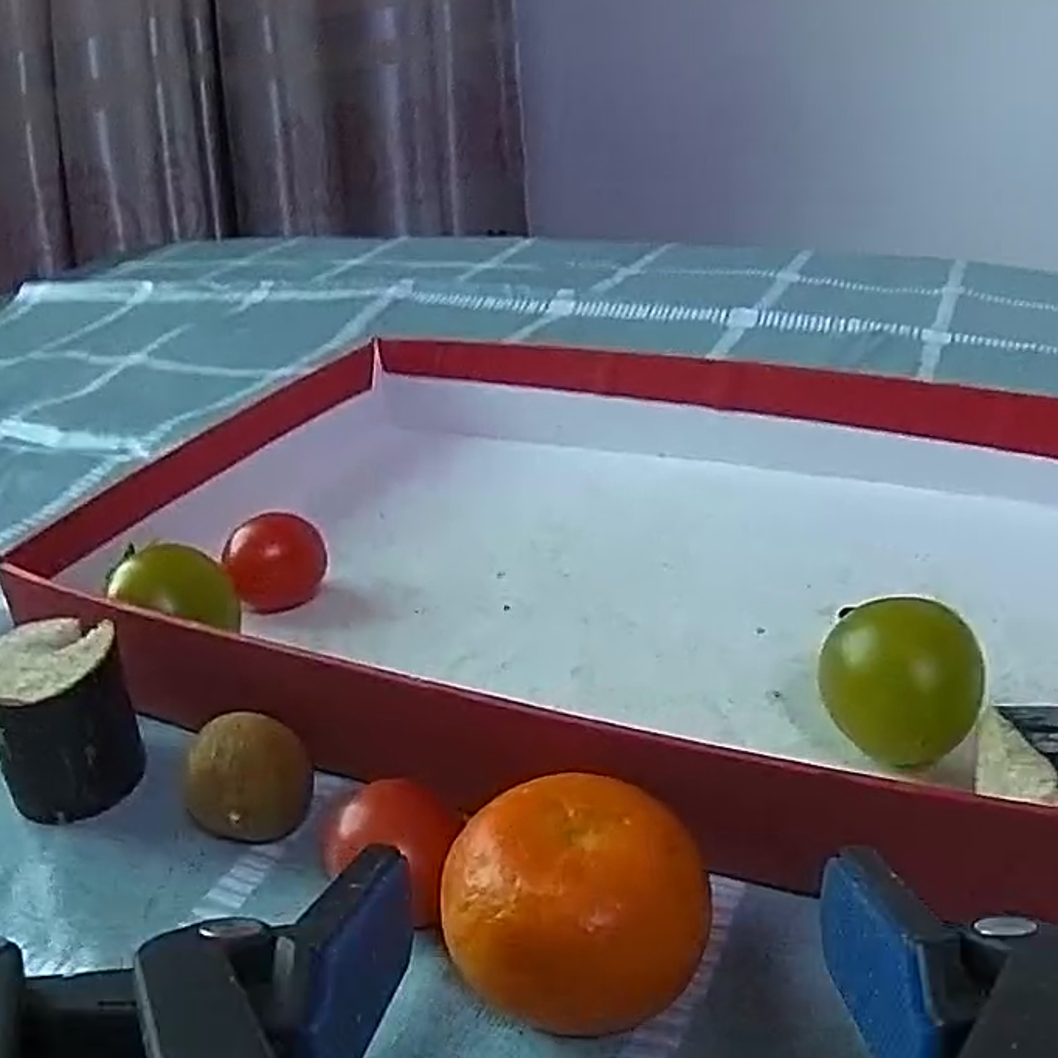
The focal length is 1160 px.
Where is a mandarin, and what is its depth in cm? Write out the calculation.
Pixel: (574, 903)
Endpoints: (438, 905), (711, 905)
Size in the image = 711 - 438 = 273 px
Actual size ≈ 4.3 cm
Distance = focal length × actual size / size in the image = 1160 × 4.3 / 273 = 18.3 cm
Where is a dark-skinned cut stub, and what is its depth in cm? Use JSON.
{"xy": [62, 722], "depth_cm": 21.8}
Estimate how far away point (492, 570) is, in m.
0.317
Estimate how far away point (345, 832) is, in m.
0.197
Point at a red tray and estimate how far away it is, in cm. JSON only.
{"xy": [943, 849], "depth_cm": 18.4}
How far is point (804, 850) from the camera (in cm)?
19.7
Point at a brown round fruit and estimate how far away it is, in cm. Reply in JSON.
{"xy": [248, 774], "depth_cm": 21.5}
